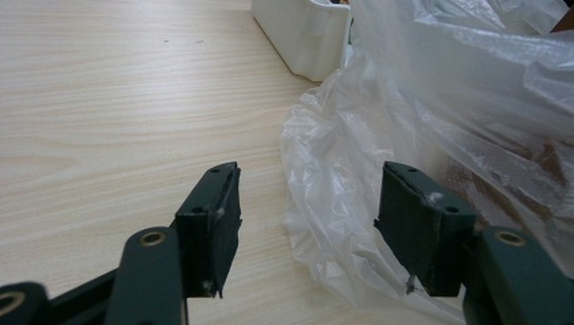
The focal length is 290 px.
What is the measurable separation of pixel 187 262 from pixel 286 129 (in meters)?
0.155

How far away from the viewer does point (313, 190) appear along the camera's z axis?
0.172 meters

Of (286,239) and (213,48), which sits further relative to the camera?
(213,48)

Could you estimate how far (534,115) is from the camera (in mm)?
82

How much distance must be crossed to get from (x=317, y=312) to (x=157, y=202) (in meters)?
0.110

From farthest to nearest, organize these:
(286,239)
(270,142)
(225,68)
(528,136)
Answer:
(225,68) > (270,142) > (286,239) > (528,136)

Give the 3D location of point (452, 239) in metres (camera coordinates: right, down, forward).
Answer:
(0.040, 0.018, 0.069)

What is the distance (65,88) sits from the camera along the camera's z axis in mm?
225

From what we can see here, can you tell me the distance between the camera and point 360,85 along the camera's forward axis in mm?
189

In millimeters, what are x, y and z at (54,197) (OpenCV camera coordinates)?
(-131, 20, 165)

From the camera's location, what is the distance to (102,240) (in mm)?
154

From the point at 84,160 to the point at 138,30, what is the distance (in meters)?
0.183

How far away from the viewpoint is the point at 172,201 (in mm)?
178

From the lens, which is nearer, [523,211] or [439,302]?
[523,211]

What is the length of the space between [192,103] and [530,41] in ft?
0.716

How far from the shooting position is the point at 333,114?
205 mm

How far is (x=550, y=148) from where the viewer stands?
8.6 centimetres

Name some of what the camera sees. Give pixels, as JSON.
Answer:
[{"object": "plastic bag", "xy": [408, 88]}]
